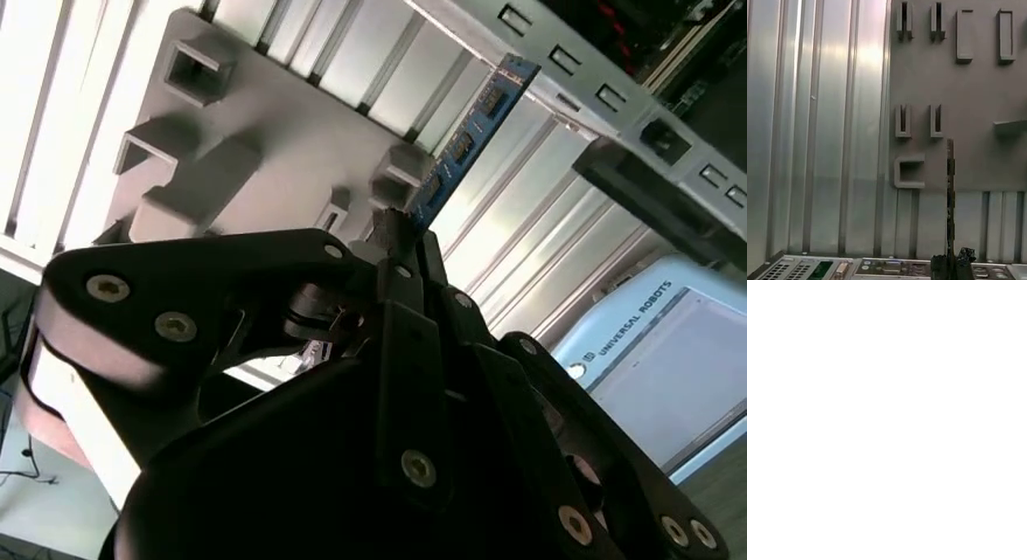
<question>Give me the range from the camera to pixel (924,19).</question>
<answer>0.353 m</answer>
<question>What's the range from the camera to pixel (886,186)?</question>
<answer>0.365 m</answer>
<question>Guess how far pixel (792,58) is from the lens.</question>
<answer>0.375 m</answer>
